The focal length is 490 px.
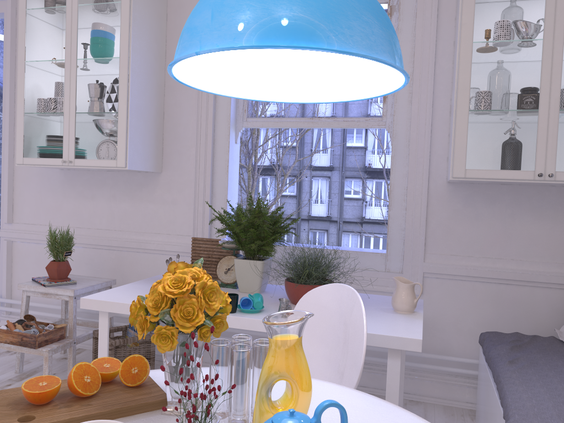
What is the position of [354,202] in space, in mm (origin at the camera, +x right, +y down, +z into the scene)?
(930, -116, 6223)

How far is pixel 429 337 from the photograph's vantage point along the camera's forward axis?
2.79 metres

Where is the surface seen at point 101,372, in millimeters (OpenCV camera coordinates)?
(-440, 392, 1191)

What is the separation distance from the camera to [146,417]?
3.59 feet

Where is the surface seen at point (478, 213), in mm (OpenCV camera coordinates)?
(1085, 11, 2692)

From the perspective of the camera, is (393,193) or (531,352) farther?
(393,193)

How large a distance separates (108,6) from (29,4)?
58 cm

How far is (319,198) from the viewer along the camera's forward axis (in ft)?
20.8

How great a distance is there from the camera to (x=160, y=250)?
10.7 feet

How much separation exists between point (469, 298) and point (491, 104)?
1.08m

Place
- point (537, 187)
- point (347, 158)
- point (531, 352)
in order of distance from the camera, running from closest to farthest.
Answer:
point (531, 352) < point (537, 187) < point (347, 158)

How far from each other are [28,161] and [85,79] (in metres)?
0.65

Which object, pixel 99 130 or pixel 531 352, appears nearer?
pixel 531 352

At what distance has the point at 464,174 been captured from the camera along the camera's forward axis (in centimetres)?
234

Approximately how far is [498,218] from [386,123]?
0.84 meters

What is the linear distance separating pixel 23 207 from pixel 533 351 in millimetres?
3388

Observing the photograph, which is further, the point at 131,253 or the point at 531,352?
the point at 131,253

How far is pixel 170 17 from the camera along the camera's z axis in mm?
3194

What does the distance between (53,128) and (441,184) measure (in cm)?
234

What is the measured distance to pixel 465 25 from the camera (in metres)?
2.32

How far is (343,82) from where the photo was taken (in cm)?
139

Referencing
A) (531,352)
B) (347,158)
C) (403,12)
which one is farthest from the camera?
(347,158)

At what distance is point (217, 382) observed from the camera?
41.1 inches
